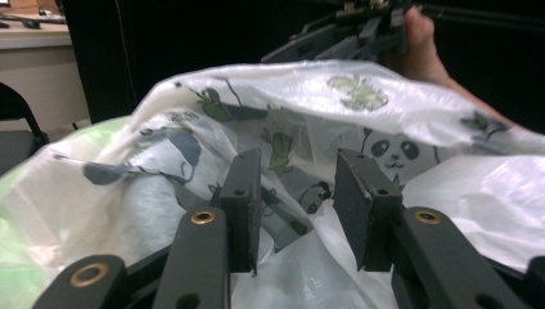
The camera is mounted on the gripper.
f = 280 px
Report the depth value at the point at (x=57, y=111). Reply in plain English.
Seen from the camera, the point at (x=57, y=111) lies at a depth of 4.9 ft.
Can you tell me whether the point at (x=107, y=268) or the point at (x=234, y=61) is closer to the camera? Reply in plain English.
Of the point at (x=107, y=268) and the point at (x=234, y=61), the one in front from the camera's view is the point at (x=107, y=268).
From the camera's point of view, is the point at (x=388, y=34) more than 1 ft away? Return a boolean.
false
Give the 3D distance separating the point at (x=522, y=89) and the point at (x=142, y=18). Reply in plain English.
The vector from the point at (x=522, y=89) to the point at (x=142, y=18) has a length of 5.3 ft.
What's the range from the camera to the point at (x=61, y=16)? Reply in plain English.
The distance from the camera to the point at (x=61, y=16) is 5.4 ft.
